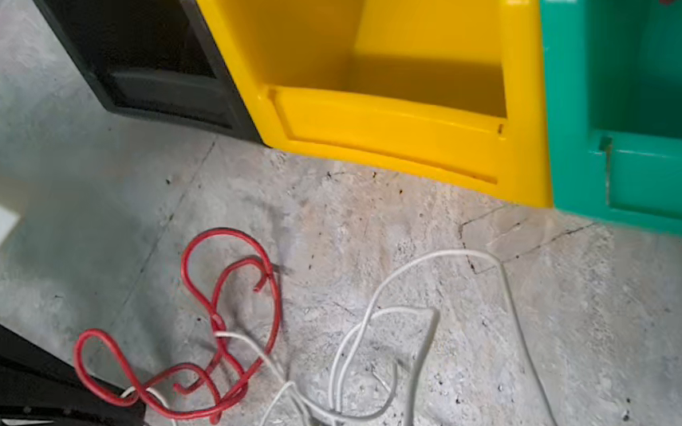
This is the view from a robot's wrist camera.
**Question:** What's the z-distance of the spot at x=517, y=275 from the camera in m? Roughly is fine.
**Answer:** 0.19 m

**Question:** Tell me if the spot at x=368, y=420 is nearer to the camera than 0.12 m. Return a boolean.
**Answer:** false

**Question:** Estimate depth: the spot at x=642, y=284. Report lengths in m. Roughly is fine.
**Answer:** 0.16 m

